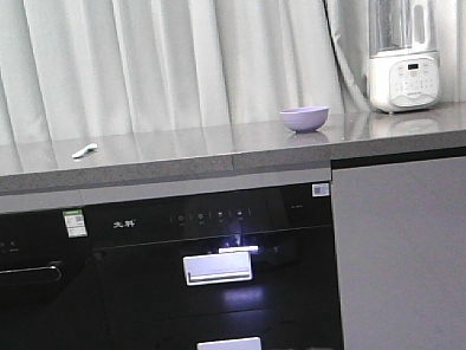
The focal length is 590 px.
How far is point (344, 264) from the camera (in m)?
1.453
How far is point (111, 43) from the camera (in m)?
1.915
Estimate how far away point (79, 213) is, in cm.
138.2
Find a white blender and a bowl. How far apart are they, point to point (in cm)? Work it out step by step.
White blender: pixel (403, 54), depth ≈ 167.3 cm
Bowl: pixel (304, 120), depth ≈ 156.0 cm
Gap across the image ≈ 34.7 cm
Depth gap = 167.3 - 156.0 = 11.3 cm
Total distance = √(gap across the image² + depth gap²) = √(34.7² + 11.3²) = 36.5 cm
